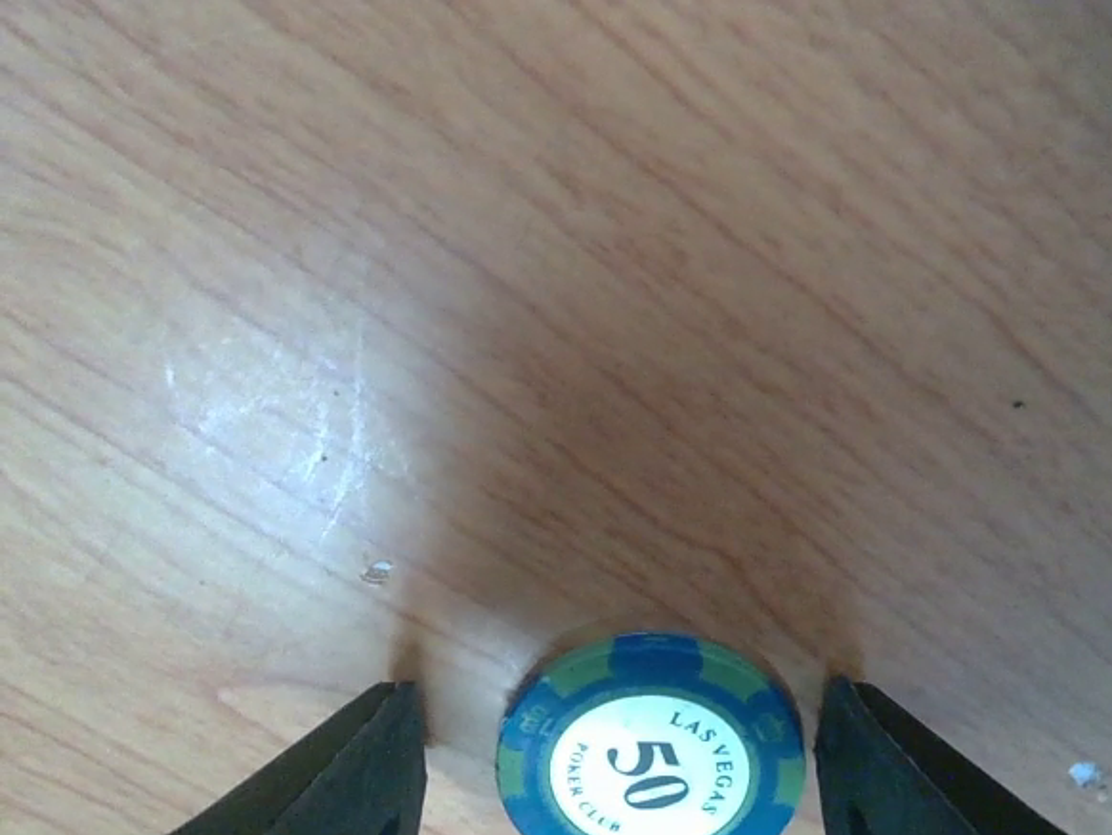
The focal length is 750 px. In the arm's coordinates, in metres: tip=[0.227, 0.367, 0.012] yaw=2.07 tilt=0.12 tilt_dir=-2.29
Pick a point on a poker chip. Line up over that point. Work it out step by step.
Poker chip: pixel (650, 765)
Where the gripper would land: (620, 722)
Error right in the image ≈ 0.004 m
Error up in the image ≈ -0.002 m
Image right, in the arm's axes = (cos(yaw), sin(yaw)) = (cos(2.07), sin(2.07)) = (-0.479, 0.878)
Image up, in the arm's axes = (-sin(yaw), cos(yaw)) = (-0.878, -0.479)
Move = error right × image right + error up × image up = 0.004 × (-0.479, 0.878) + (-0.002) × (-0.878, -0.479) = (0.000, 0.004) m
Target = tip + move = (0.227, 0.367) + (0.000, 0.004) = (0.227, 0.371) m
Distance to move = √(0.000² + 0.004²) = 0.004 m
Already lined up (within 0.02 m)? 0.004 < 0.02, so yes
